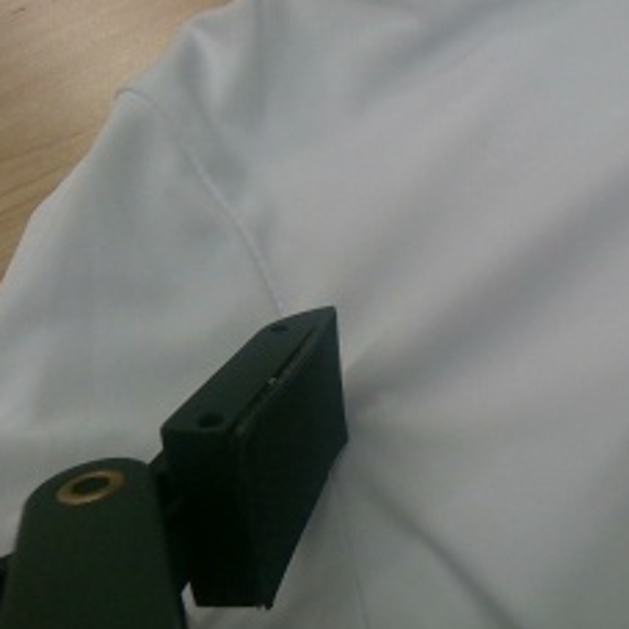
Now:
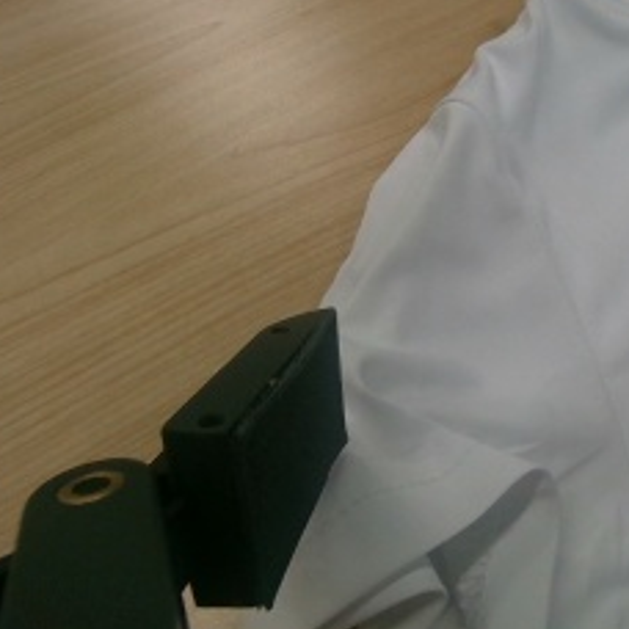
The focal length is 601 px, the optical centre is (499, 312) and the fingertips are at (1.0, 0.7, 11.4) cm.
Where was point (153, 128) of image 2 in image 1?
out of view
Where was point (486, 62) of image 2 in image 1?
[188, 38]
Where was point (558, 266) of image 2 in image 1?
[275, 285]
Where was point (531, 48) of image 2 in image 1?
[246, 16]
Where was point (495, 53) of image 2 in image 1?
[202, 27]
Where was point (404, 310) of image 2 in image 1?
[48, 373]
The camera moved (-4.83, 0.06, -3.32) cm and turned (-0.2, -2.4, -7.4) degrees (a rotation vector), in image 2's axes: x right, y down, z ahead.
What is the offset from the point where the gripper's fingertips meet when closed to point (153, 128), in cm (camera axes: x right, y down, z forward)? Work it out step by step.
Same point in image 1: out of view, so can't triangulate
Depth ~ 17.5 cm
Right of the camera = (x - centre x) * depth / focal length = (153 - 499) * 17.5 / 601 = -10.1 cm
Down from the camera = (y - centre y) * depth / focal length = (128 - 312) * 17.5 / 601 = -5.4 cm
Offset = (right, down, depth) - fingertips = (-10.1, -5.4, 17.5) - (1.0, 0.7, 11.4) = (-11.1, -6.1, 6.1) cm
Between the fingers? no
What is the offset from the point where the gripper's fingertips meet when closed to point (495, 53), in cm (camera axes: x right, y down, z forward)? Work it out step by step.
Same point in image 1: (202, 27)
Lens distortion: small
With the camera's turn undone = (202, 27) rotated by (0.2, 2.4, 7.4) degrees = (270, -4)
Shift in x = 270 - 495 = -225 px
Pixels from centre = 270 - 499 = -229 px
Depth = (focal length * move right - pixels from centre * move ahead) / shift = (601 * (-4.83) - (-229) * (-3.32)) / (-225) = (-2902.83 - 760.28) / (-225) = -3663.11 / (-225) = 16.3 cm
Right of the camera = (x - centre x) * depth / focal length = (495 - 499) * 16.3 / 601 = -0.1 cm
Down from the camera = (y - centre y) * depth / focal length = (53 - 312) * 16.3 / 601 = -7.0 cm
Offset = (right, down, depth) - fingertips = (-0.1, -7.0, 16.3) - (1.0, 0.7, 11.4) = (-1.1, -7.7, 4.9) cm
Between the fingers? no
